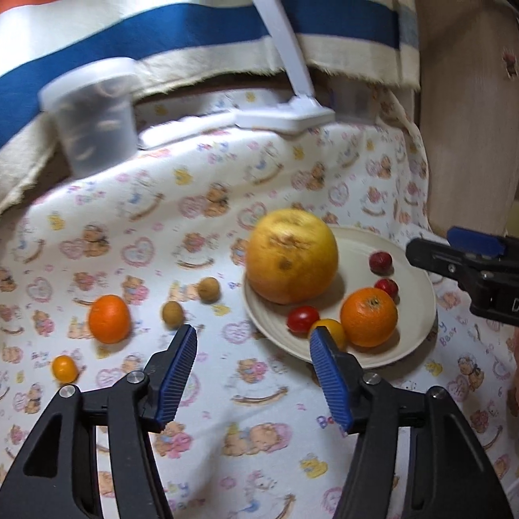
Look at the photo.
how wide would u say the large yellow fruit is
Give it in inches. A rough figure will do. Spell it out.

Three inches

Checking: how far is the large yellow fruit from my camera right now? Give it in inches. A rough figure will do. Spell it out.

Seven inches

Tell me which of the cream plate and the printed cloth at (253, 444) sits nearer to the lens.

The printed cloth

how far is it the printed cloth at (253, 444) to the large yellow fruit at (293, 253)
Give it in inches. A rough figure will do. Spell it out.

Six inches

